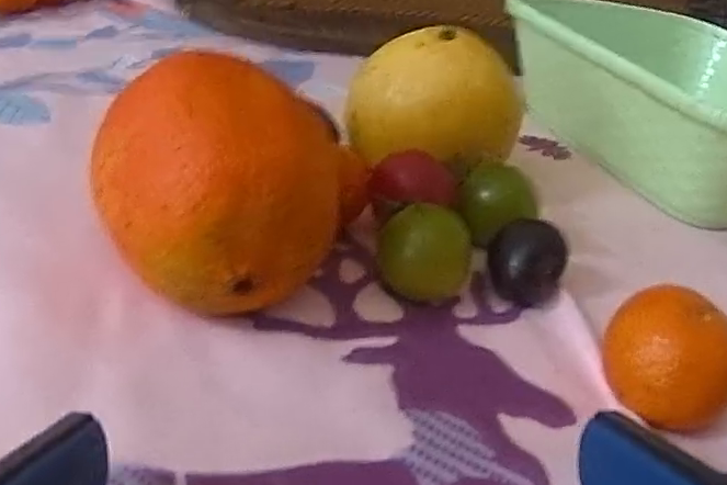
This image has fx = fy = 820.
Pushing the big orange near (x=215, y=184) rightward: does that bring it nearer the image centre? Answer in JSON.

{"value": "yes"}

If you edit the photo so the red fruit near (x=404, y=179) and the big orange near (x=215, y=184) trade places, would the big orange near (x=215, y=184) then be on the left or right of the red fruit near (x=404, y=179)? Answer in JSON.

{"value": "right"}

